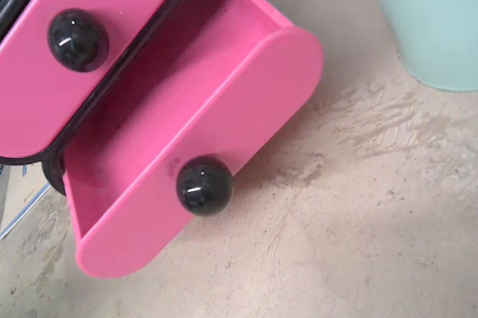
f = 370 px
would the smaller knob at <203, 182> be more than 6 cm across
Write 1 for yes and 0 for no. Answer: 0
